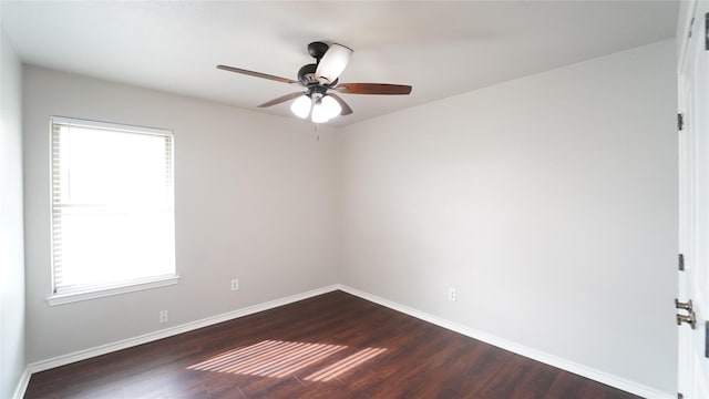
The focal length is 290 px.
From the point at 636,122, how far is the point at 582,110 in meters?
0.35

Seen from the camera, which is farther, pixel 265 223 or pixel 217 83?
pixel 265 223

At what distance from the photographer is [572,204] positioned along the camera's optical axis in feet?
7.81

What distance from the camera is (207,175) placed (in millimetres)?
3268

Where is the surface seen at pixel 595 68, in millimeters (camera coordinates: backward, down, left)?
(-2260, -1028, -1886)

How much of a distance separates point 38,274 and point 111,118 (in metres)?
1.45

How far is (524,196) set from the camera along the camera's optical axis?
265 cm

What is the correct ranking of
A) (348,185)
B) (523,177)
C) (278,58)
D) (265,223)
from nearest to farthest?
(278,58) → (523,177) → (265,223) → (348,185)

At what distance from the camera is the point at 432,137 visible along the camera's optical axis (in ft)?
10.9

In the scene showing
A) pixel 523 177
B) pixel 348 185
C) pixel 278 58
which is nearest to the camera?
pixel 278 58

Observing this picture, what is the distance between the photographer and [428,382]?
2.26 metres

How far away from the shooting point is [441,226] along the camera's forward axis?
3.27 metres

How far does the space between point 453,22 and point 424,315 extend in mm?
2960

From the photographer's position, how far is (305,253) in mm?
4156

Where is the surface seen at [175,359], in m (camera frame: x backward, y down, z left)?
(-2.57, 1.42, 1.59)

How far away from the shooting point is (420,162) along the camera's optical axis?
347 cm

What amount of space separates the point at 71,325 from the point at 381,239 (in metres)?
3.22

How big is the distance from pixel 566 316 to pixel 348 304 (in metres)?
2.41

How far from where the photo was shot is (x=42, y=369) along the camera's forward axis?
7.77ft

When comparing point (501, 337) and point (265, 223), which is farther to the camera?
point (265, 223)

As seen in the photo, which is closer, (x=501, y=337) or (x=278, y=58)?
(x=278, y=58)

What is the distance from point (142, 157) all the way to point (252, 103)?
1.25 meters

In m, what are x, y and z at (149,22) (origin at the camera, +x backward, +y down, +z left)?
(-1.79, -1.09, 1.27)
